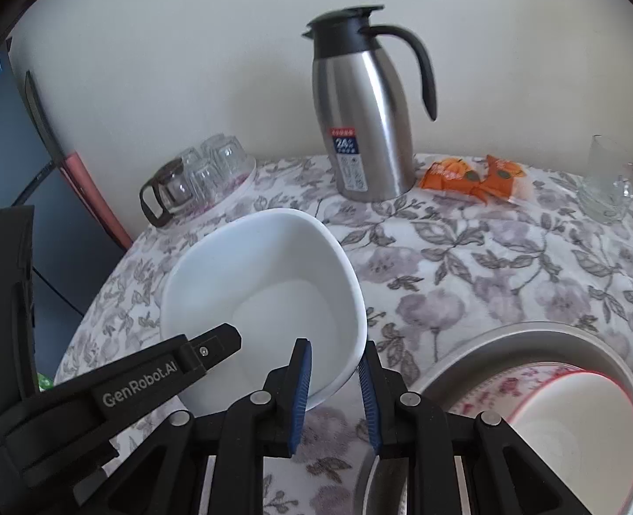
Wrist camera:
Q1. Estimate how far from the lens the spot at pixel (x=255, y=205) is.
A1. Somewhere near 46.6 centimetres.

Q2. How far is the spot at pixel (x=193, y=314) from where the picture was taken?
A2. Close to 16.2 centimetres.

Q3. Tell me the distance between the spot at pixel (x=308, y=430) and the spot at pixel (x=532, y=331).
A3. Close to 19.5 centimetres.

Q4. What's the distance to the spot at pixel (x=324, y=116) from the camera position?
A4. Somewhere near 31.7 centimetres.

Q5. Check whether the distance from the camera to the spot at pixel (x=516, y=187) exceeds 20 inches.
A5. No

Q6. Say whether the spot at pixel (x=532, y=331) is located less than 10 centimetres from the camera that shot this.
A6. No

